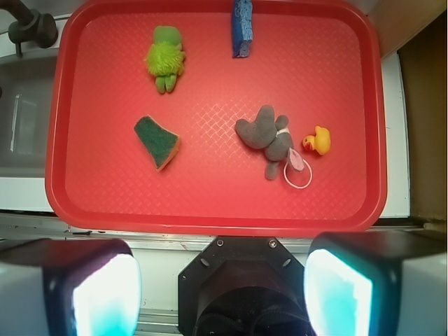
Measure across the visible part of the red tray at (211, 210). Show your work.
Real size: about 41.3 cm
Edge pixels: (51, 119), (383, 119)
Size in the image = 383 - 51 = 332 px
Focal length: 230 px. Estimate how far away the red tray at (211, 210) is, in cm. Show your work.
Depth = focal length * real size / size in the image = 230 * 41.3 / 332 = 28.6 cm
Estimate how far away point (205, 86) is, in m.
0.29
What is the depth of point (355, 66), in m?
0.29
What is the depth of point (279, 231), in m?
0.27
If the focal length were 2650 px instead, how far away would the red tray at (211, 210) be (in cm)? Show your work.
Depth = focal length * real size / size in the image = 2650 * 41.3 / 332 = 329.7 cm
